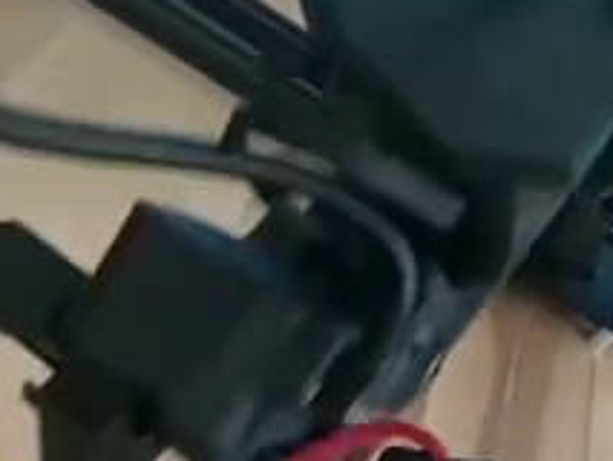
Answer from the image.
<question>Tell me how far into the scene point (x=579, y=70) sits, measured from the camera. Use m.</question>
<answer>approx. 0.187 m</answer>
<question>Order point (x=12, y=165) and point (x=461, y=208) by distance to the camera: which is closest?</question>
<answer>point (x=461, y=208)</answer>
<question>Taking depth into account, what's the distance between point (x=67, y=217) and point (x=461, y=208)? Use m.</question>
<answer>approx. 0.286 m</answer>
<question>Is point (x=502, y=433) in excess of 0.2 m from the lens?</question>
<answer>yes</answer>
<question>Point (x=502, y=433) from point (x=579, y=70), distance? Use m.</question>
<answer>approx. 0.326 m</answer>
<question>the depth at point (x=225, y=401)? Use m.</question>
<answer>approx. 0.201 m</answer>
